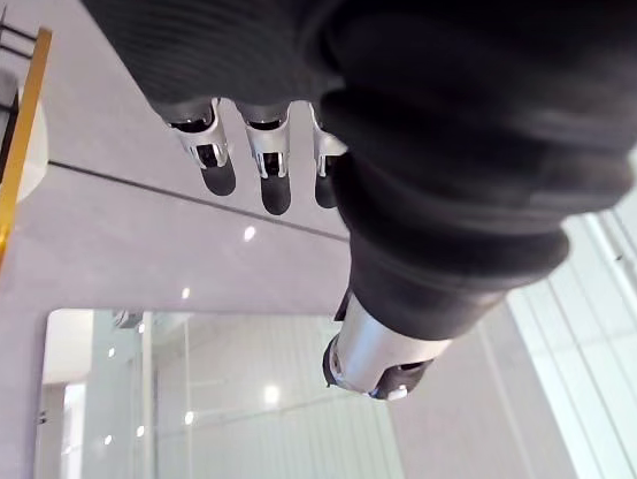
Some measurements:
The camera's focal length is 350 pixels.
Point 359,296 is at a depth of 116 millimetres.
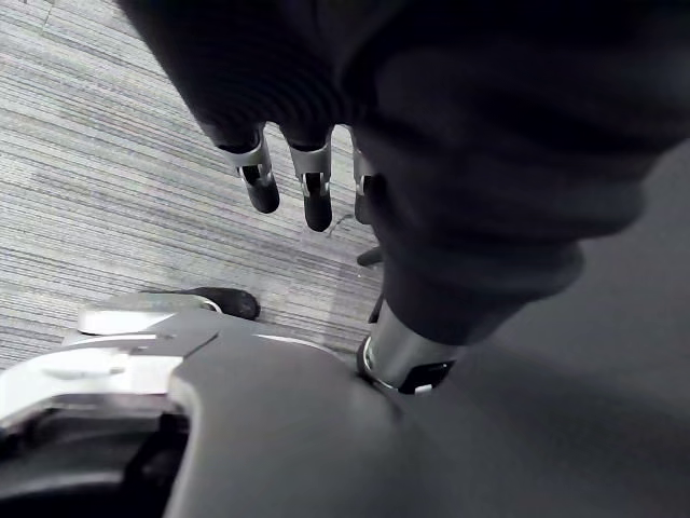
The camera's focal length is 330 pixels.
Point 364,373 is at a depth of 116 millimetres.
